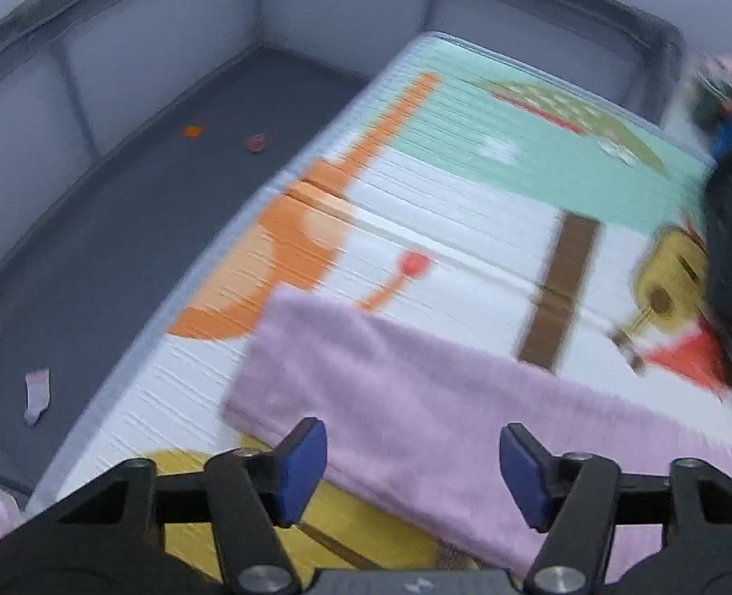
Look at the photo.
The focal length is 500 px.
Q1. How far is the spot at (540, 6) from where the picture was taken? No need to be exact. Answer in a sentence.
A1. The range from the camera to the spot at (540, 6) is 1.07 m.

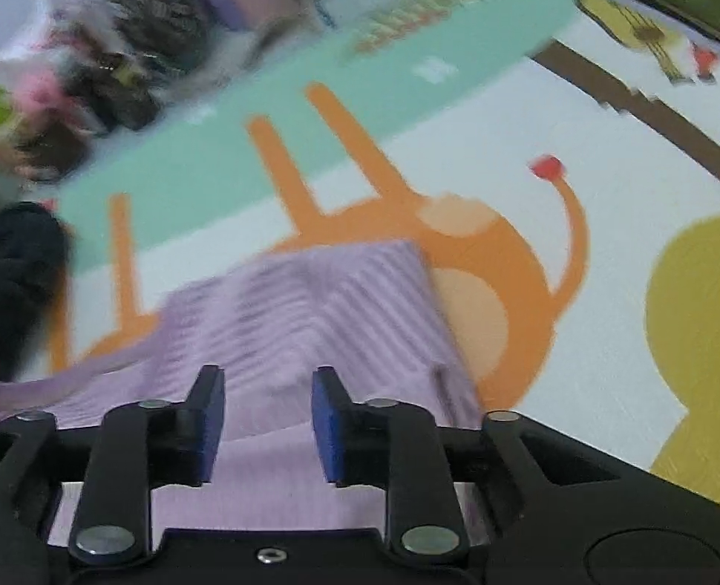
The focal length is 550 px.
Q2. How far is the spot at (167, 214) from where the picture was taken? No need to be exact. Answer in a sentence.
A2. The range from the camera to the spot at (167, 214) is 0.44 m.

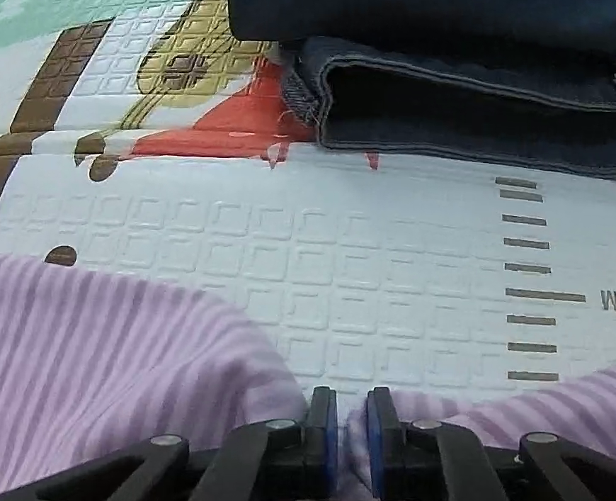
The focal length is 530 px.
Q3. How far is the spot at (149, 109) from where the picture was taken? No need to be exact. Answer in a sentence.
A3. The range from the camera to the spot at (149, 109) is 0.25 m.

